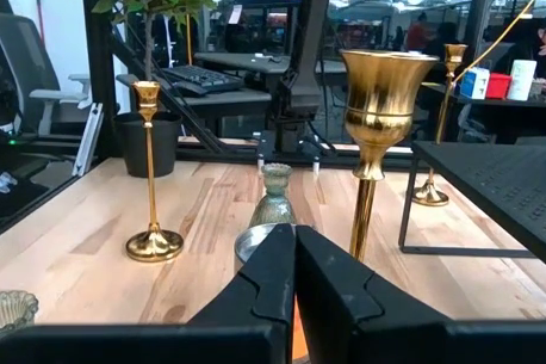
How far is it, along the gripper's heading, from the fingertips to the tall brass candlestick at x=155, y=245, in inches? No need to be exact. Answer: It's 12 in.
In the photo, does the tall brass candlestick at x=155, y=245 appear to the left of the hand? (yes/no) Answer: Yes
